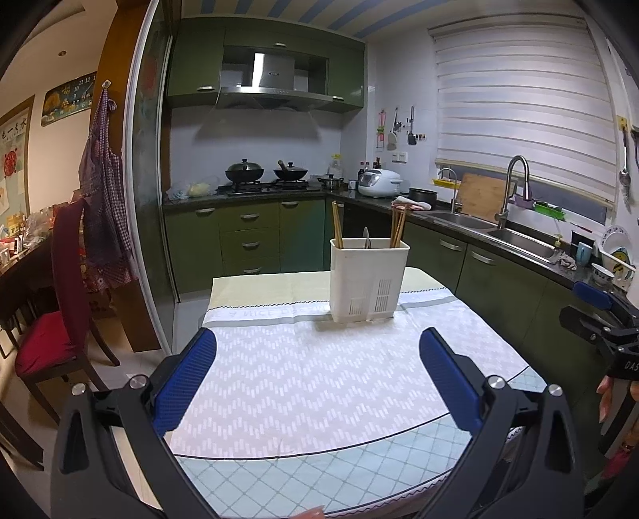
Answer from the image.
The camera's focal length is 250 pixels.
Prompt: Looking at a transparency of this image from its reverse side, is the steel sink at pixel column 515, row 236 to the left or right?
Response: left

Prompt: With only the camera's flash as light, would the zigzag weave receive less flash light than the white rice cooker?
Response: no

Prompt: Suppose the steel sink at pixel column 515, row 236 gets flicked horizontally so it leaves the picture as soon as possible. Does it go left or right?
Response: right

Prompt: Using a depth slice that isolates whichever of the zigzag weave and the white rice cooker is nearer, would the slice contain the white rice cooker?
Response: no

